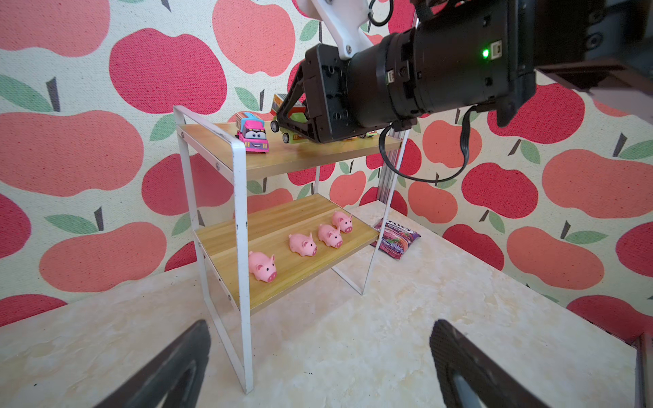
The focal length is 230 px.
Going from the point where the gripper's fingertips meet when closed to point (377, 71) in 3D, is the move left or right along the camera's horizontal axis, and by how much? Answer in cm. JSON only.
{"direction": "right", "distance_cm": 4.0}

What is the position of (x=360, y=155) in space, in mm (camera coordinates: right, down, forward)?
(53, -56, 317)

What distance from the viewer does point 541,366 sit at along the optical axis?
425 millimetres

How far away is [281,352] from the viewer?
15.92 inches

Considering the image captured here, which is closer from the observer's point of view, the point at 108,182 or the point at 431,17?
the point at 431,17

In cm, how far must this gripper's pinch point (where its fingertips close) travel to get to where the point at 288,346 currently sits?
38.2

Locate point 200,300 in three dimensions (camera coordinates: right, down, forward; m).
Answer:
(-0.253, 0.199, 0.478)

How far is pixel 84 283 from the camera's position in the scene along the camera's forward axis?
451 mm

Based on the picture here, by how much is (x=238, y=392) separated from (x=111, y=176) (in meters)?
0.416

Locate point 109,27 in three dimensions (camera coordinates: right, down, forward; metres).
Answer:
(-0.333, -0.251, 0.358)

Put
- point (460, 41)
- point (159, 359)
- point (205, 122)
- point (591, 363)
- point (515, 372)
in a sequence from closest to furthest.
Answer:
point (159, 359), point (460, 41), point (205, 122), point (515, 372), point (591, 363)

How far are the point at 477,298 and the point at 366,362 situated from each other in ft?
1.099

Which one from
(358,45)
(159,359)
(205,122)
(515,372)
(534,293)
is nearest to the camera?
(159,359)

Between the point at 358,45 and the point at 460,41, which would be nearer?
the point at 460,41

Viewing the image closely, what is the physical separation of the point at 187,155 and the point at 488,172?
776 millimetres

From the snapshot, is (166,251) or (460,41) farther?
(166,251)

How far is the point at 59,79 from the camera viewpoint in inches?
13.51

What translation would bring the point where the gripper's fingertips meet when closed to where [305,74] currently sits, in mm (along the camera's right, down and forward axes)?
(-12, -140, 82)

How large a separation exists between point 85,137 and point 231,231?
0.918ft

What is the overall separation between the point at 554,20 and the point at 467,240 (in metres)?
0.777

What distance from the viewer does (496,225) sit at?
69.2 cm

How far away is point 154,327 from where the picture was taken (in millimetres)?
421

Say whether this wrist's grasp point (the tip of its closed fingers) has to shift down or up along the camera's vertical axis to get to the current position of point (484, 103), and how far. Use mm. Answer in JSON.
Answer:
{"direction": "up", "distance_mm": 106}

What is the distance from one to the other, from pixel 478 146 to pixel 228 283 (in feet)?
2.473

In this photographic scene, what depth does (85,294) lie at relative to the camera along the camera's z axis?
0.458m

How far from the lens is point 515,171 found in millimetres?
630

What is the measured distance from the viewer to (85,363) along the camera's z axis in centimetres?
36.1
